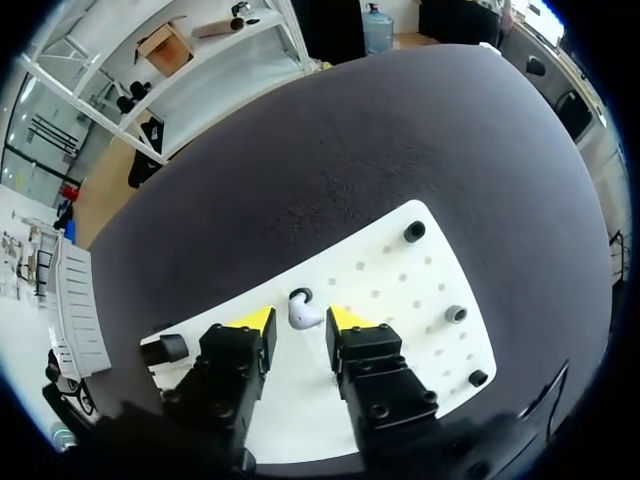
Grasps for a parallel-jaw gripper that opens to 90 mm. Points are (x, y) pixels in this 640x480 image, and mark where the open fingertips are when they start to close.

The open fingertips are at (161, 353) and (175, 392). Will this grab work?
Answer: No

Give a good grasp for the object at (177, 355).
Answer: [[179, 321], [190, 367]]

